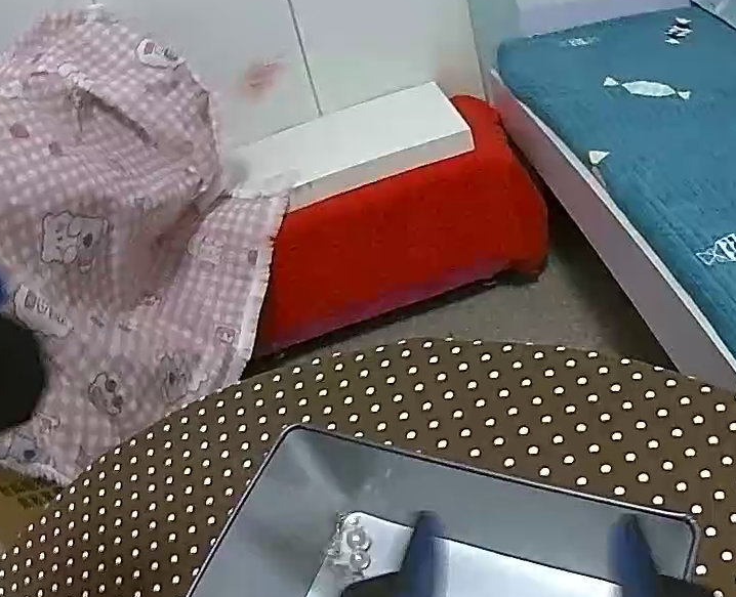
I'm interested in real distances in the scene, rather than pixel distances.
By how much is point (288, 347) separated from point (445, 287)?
375 millimetres

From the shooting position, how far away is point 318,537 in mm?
235

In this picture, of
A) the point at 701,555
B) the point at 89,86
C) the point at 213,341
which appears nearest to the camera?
the point at 701,555

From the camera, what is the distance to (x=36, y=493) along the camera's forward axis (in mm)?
941

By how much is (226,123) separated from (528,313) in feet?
2.641

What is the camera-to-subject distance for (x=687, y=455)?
0.765ft

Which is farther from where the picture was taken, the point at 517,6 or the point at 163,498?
the point at 517,6

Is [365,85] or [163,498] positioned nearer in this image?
[163,498]

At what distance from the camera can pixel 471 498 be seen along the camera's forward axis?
0.196m

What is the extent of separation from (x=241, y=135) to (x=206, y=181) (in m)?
0.326

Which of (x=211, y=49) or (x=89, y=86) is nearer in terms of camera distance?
(x=89, y=86)

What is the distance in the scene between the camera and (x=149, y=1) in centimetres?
119.3

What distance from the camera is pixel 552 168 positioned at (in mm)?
1110

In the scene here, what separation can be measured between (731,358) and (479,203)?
66.5 cm

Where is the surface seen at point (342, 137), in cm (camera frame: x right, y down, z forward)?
(-6.1, -33.2, 129.2)

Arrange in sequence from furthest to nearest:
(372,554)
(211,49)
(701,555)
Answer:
1. (211,49)
2. (372,554)
3. (701,555)

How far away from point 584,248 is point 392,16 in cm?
68.8

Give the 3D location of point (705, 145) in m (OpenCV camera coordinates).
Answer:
(0.512, -0.255, 0.872)

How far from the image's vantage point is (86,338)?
0.790 metres

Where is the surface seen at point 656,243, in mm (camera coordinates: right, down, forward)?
(374, -80, 771)

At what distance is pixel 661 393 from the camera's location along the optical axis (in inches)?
10.20

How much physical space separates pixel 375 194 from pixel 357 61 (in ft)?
1.256

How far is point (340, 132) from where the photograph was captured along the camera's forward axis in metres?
1.312
